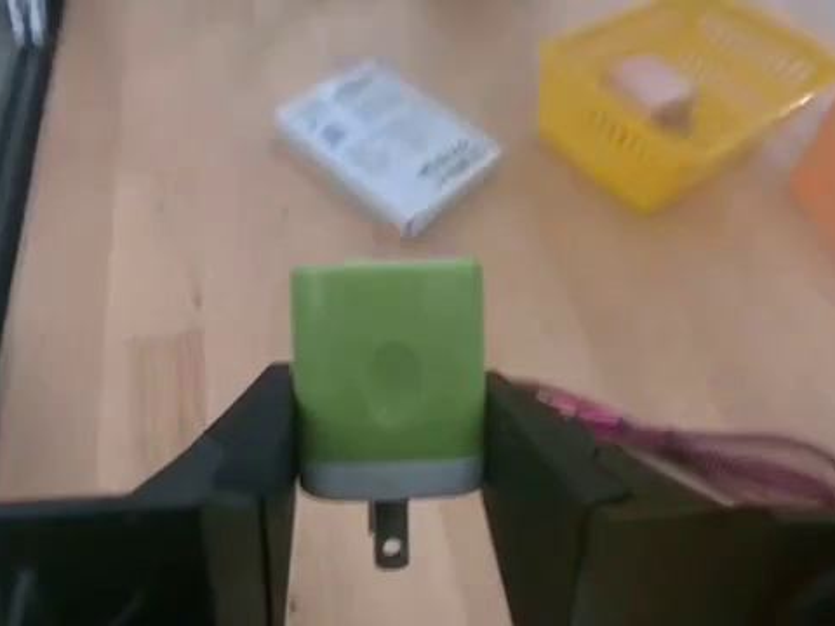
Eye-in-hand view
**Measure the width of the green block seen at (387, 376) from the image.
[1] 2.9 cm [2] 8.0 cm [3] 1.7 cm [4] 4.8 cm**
1

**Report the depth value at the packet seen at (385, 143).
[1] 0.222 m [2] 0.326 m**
2

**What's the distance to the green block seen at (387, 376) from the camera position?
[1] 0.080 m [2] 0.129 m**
1

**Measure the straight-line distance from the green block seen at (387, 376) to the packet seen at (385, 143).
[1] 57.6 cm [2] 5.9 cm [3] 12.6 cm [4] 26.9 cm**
4

